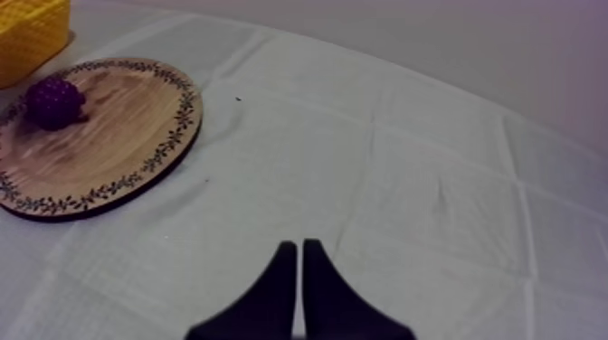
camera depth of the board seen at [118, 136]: 33.0 cm.
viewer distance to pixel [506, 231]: 36.5 cm.
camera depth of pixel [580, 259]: 35.8 cm.
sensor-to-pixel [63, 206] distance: 25.4 cm.
